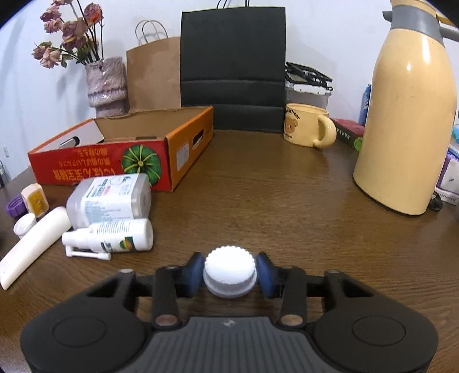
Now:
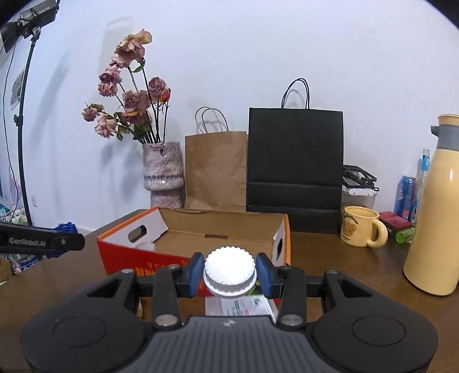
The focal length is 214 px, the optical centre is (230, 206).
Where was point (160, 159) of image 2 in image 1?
[99, 76]
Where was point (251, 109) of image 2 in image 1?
[183, 13]
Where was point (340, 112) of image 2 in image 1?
[282, 8]
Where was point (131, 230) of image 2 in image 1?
[63, 142]
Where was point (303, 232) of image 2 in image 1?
[241, 131]
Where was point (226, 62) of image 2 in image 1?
out of view
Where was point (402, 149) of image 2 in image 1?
[369, 58]
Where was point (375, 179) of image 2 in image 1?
[330, 80]
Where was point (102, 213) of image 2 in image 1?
hidden
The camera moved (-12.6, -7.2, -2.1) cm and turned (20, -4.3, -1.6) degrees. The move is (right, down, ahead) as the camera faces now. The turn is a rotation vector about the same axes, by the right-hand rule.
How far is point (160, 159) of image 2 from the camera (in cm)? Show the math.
Same point in image 1: (99, 76)
Lens distortion: too large to triangulate
Depth by eye ≈ 60.3 cm
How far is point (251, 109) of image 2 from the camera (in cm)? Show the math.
Same point in image 1: (183, 13)
Lens distortion: too large to triangulate
Depth by eye ≈ 52.1 cm
